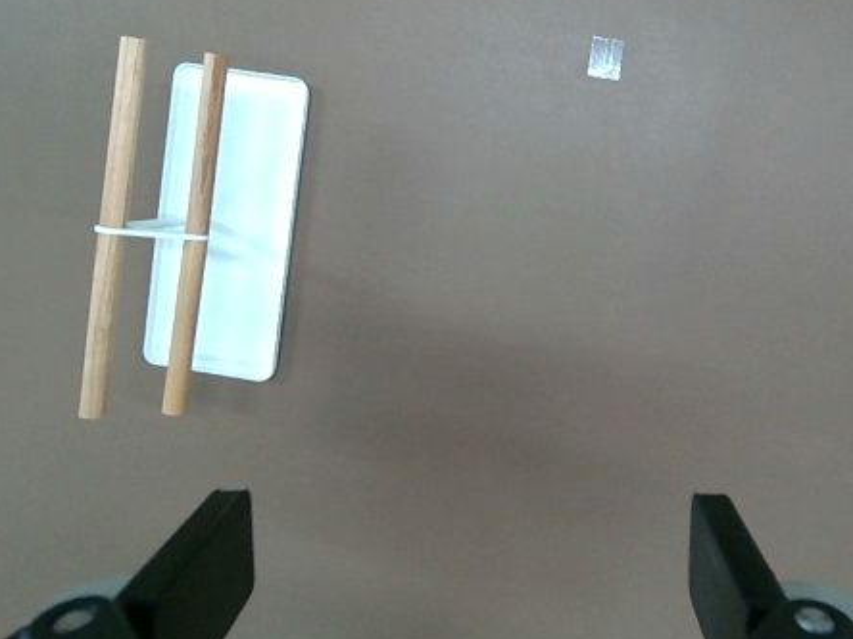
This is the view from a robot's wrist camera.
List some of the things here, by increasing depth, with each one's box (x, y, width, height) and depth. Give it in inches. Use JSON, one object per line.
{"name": "wooden stick", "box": [79, 36, 67, 382], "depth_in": 17.5}
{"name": "wooden stick", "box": [161, 54, 68, 362], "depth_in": 18.7}
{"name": "small silver square", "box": [588, 36, 36, 45], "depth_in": 22.0}

